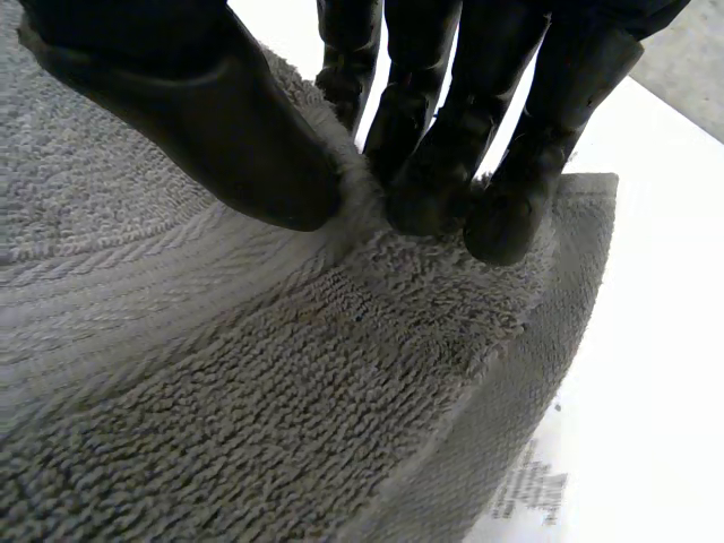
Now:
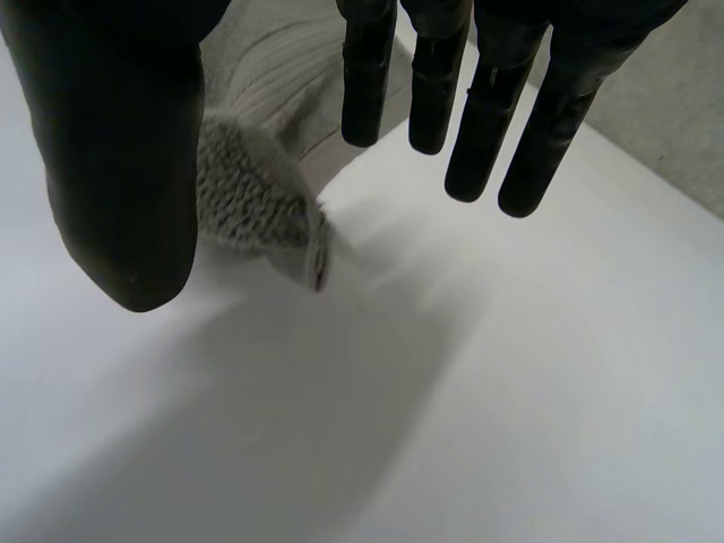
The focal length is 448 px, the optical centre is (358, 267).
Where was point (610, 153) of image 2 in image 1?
[674, 124]
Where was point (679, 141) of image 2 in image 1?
out of view
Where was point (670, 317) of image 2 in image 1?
out of view
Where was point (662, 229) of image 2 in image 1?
out of view
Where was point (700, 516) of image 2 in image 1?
out of view
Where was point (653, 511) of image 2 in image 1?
out of view
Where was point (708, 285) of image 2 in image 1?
out of view
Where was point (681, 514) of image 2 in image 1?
out of view
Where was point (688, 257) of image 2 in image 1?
out of view
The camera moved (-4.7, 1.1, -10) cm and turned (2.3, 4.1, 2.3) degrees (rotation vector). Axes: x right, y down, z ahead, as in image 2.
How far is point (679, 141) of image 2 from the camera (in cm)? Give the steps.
In image 1: out of view, so can't triangulate
Depth ≈ 55.5 cm
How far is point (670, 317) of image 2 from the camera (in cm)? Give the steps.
In image 1: out of view, so can't triangulate
Depth ≈ 31.8 cm
